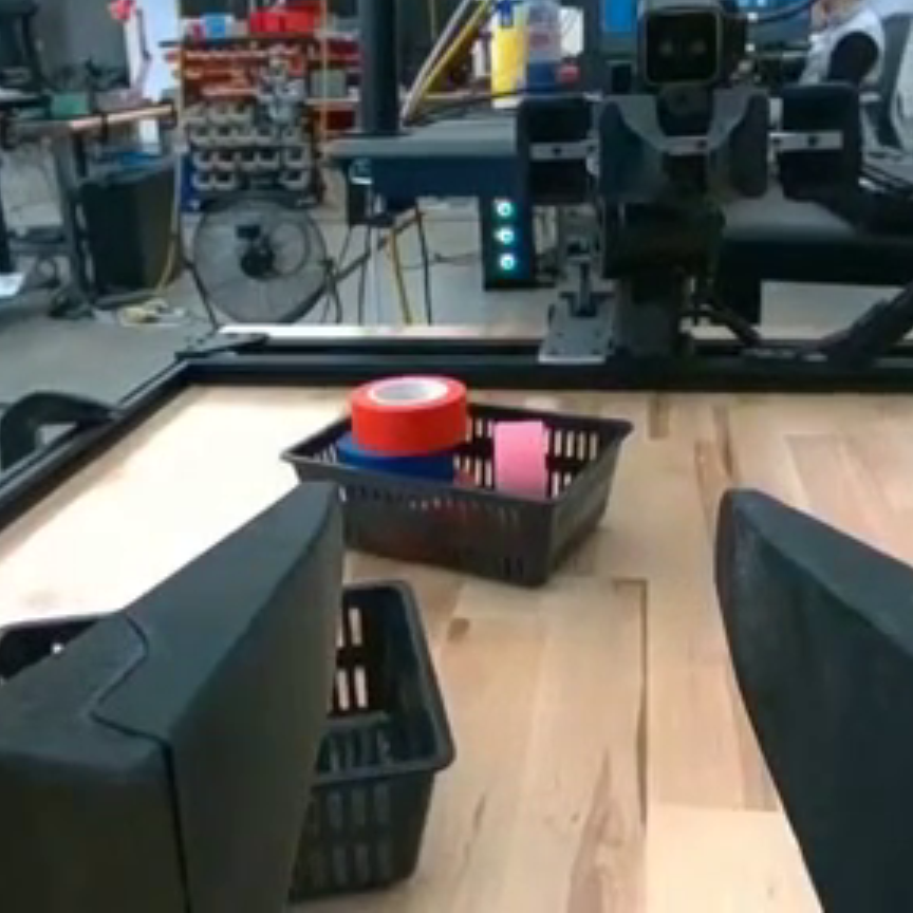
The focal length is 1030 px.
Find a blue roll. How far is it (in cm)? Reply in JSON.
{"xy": [432, 467], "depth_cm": 52.0}
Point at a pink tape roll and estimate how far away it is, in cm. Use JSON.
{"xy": [515, 435], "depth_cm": 49.3}
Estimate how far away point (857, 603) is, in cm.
7.7
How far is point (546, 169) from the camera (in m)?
0.595
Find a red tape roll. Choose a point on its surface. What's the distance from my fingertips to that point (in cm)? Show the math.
Where the fingertips would meet: pixel (532, 533), depth ≈ 11.0 cm
Red tape roll: pixel (410, 410), depth ≈ 51.5 cm
Ahead = object depth − fingertip depth = 51.5 − 11.0 = 40.5 cm
Right of the fingertips ≈ -2.3 cm
Down from the fingertips ≈ 0.9 cm
Straight-line distance = √(ahead² + right² + down²) = √(40.5² + (-2.3)² + 0.9²) = 40.6 cm
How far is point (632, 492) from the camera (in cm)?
54.9
